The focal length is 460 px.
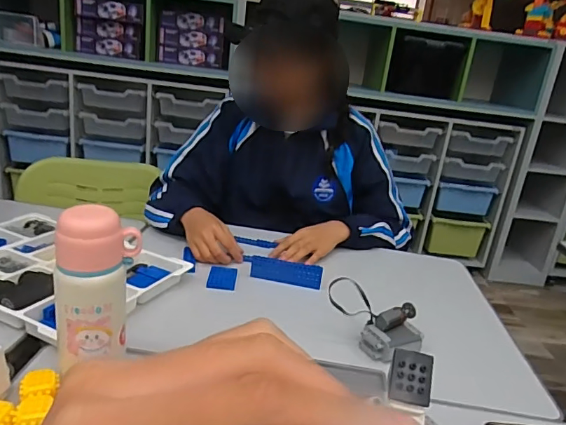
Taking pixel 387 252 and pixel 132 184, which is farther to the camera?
pixel 132 184

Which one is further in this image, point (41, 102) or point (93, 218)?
point (41, 102)

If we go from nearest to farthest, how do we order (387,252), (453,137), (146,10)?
(387,252)
(146,10)
(453,137)

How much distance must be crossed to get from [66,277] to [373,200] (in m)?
0.789

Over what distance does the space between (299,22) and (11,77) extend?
168.5cm

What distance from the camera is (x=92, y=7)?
2007 mm

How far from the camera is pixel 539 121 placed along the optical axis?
2147 millimetres

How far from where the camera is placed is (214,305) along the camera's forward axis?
2.405ft

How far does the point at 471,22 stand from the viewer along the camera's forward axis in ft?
7.033

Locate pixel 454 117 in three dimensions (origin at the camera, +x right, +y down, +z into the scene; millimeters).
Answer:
(806, -447, 2182)

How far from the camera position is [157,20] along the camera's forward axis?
2.057m

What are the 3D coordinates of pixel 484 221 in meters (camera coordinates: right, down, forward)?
(1.018, 0.044, 2.343)

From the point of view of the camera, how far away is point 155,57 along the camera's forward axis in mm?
2098

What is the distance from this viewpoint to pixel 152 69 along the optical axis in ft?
6.823

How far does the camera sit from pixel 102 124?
2191 millimetres

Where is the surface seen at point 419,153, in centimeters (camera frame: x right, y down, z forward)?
(67.4, -28.8, 228.0)

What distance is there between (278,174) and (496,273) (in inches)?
70.92

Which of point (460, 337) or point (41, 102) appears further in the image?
point (41, 102)

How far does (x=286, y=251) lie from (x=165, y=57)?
1549mm

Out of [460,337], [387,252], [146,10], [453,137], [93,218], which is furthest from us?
[453,137]

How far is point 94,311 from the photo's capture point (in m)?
0.481

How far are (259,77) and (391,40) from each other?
1257 millimetres

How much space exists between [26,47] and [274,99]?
1703 mm
